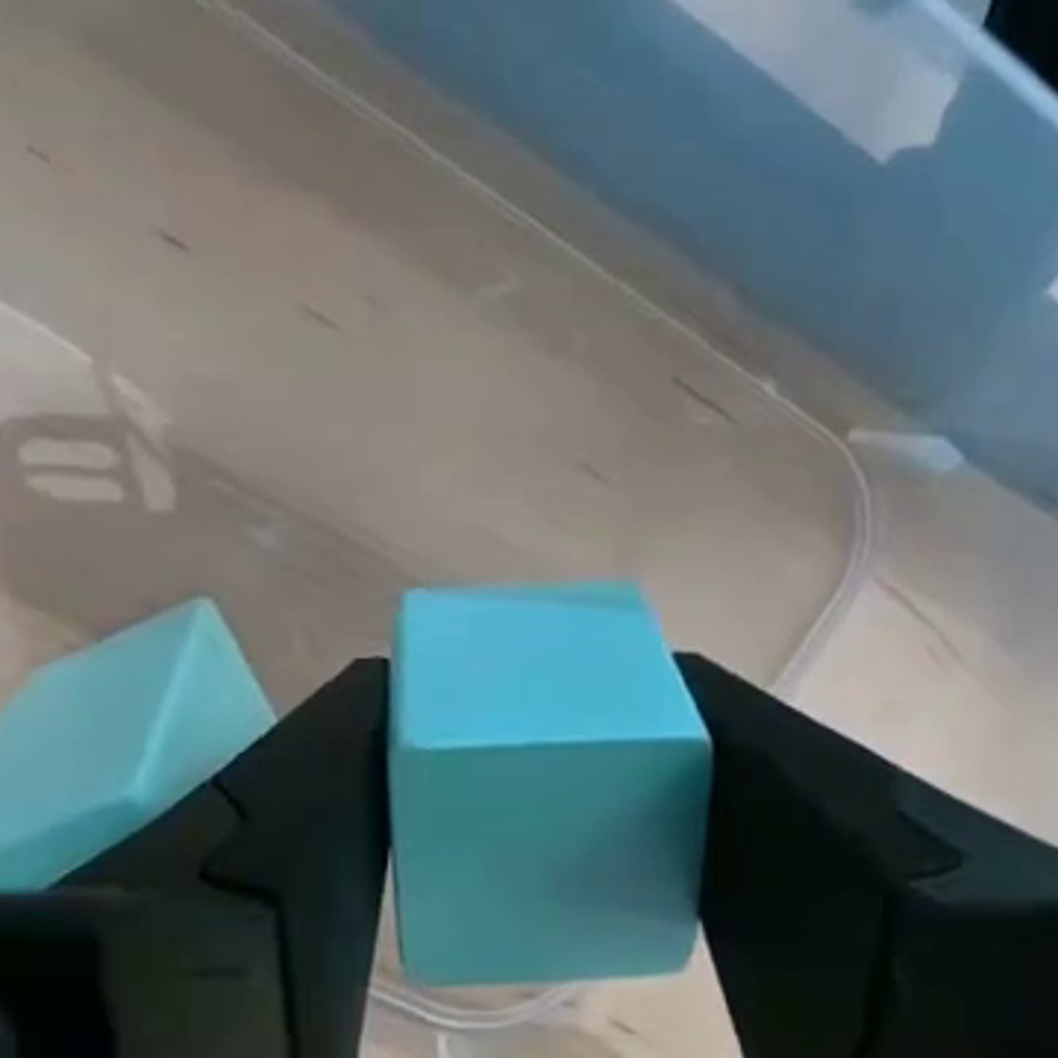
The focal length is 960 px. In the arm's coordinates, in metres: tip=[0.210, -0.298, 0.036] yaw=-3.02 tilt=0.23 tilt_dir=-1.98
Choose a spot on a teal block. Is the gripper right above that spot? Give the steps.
Teal block: at (548, 750)
Where the gripper would land: (537, 696)
Gap right in the picture ≈ -0.005 m
Gap up in the picture ≈ 0.004 m
Picture right, in the arm's axes = (cos(yaw), sin(yaw)) = (cos(-3.02), sin(-3.02)) = (-0.993, -0.121)
Picture up, in the arm's axes = (-sin(yaw), cos(yaw)) = (0.121, -0.993)
Move = gap right × picture right + gap up × picture up = -0.005 × (-0.993, -0.121) + 0.004 × (0.121, -0.993) = (0.005, -0.003) m
Goal = tip + move = (0.210, -0.298) + (0.005, -0.003) = (0.215, -0.301) m
Distance to move = √(0.005² + (-0.003)²) = 0.006 m
Lined up (within 0.02 m)? 0.006 < 0.02, so yes
